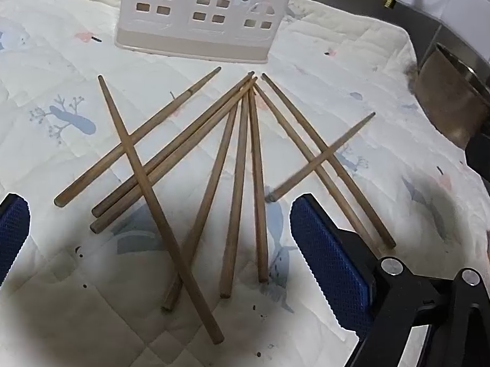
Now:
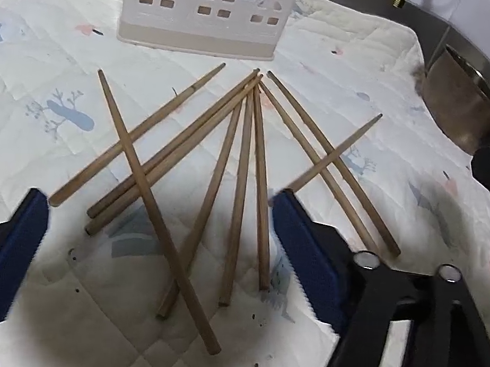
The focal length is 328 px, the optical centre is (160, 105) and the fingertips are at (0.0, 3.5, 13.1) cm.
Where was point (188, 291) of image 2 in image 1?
[191, 284]
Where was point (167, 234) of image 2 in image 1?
[169, 230]
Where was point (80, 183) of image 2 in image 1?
[85, 184]
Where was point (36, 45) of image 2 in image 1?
[36, 53]
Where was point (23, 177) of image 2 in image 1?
[28, 181]
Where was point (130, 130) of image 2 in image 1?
[131, 132]
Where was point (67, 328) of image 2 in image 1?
[73, 324]
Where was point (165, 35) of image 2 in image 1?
[161, 41]
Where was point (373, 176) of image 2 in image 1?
[366, 172]
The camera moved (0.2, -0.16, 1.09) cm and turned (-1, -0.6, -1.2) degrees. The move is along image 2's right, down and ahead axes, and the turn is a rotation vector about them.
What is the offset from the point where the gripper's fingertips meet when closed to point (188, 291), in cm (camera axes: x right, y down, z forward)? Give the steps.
In image 1: (191, 284)
Lens distortion: significant, but it mostly cancels in the depth
Without the rotation = (191, 284) rotated by (1, 0.6, 1.2) degrees = (190, 277)
Disparity in y = 277 − 291 = -14 px
Pixels from centre = 277 − 105 = 172 px
Depth = (focal length × move down − pixels from centre × move ahead) / disparity = (328 × (-0.16) − 172 × 1.09) / (-14) = (-52.48 − 187.48) / (-14) = -239.96 / (-14) = 17.1 cm
Right of the camera ≈ 1.6 cm
Down from the camera ≈ 11.0 cm
From the fingertips = (right, down, depth) − fingertips = (1.6, 11.0, 17.1) − (0.0, 3.5, 13.1) = (1.6, 7.5, 4.0) cm
Between the fingers? no
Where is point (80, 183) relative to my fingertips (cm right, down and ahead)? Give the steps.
In image 1: (85, 184)
Lens distortion: small
Without the rotation = (85, 184) rotated by (1, 0.6, 1.2) degrees = (87, 176)
Disparity in x = 87 − 80 = 7 px, too small to triangulate
Depth by eye ≈ 21.3 cm
Right of the camera ≈ -5.4 cm
Down from the camera ≈ 5.3 cm
From the fingertips = (right, down, depth) − fingertips = (-5.4, 5.3, 21.3) − (0.0, 3.5, 13.1) = (-5.4, 1.8, 8.2) cm
Between the fingers? no
